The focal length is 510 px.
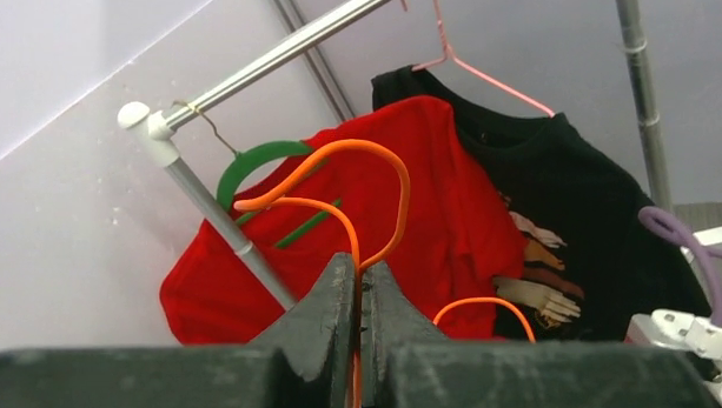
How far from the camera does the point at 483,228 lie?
636 millimetres

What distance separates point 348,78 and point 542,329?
0.529m

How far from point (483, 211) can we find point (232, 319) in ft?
1.118

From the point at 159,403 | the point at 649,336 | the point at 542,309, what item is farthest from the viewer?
the point at 542,309

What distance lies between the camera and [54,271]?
1.696 ft

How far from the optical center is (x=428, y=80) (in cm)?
59.3

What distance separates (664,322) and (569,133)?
0.197 metres

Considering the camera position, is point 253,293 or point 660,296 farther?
point 253,293

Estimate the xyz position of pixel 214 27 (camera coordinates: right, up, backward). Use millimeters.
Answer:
(-206, 250, -719)

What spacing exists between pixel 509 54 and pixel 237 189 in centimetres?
46.7

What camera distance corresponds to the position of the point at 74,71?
0.550 m

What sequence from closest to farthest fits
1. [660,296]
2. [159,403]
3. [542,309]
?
1. [159,403]
2. [660,296]
3. [542,309]

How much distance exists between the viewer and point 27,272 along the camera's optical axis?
0.496m

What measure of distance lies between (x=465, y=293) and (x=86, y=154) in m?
0.513

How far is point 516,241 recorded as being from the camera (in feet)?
2.128

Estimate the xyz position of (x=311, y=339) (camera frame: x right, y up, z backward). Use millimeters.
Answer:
(-8, -23, -85)

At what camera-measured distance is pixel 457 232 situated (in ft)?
2.141

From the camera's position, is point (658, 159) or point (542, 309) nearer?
point (658, 159)

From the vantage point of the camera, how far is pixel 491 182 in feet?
2.012

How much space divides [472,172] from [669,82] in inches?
13.94

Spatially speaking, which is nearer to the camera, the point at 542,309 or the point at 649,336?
the point at 649,336

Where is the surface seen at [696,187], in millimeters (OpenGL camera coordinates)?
(539, 26, -808)

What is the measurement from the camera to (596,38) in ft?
2.325
